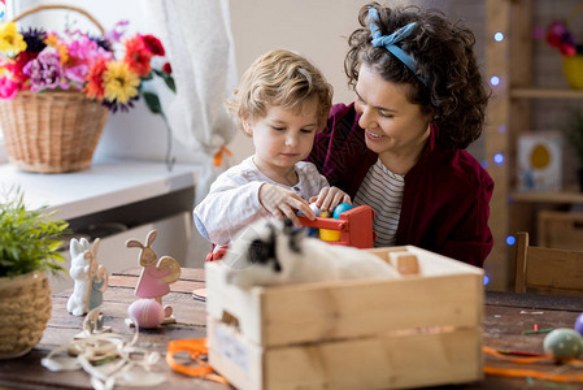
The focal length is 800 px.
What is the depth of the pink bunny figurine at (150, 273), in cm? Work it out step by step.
Edge pixels: (152, 230), (151, 316)
True size ≈ 15.1 cm
Size in pixels = √((152 − 151)² + (316 − 230)²) = 86 px
Distance = focal length × true size / size in pixels = 800 × 15.1 / 86 = 140.5 cm
